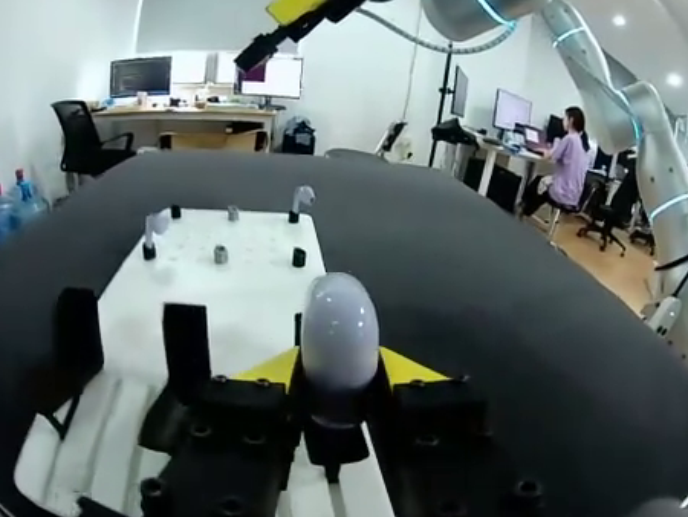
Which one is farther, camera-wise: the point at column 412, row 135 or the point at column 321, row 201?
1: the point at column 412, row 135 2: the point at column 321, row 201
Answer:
1
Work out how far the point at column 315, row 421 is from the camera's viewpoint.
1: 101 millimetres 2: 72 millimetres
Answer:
1
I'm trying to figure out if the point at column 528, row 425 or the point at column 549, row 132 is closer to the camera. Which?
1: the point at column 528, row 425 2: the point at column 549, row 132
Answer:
1
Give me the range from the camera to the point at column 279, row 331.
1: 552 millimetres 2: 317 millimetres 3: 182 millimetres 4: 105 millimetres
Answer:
3
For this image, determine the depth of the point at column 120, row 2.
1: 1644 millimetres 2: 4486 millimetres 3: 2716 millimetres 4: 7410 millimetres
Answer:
1
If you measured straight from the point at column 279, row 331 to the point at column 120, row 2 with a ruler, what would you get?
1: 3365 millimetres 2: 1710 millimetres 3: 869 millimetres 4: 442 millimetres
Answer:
1
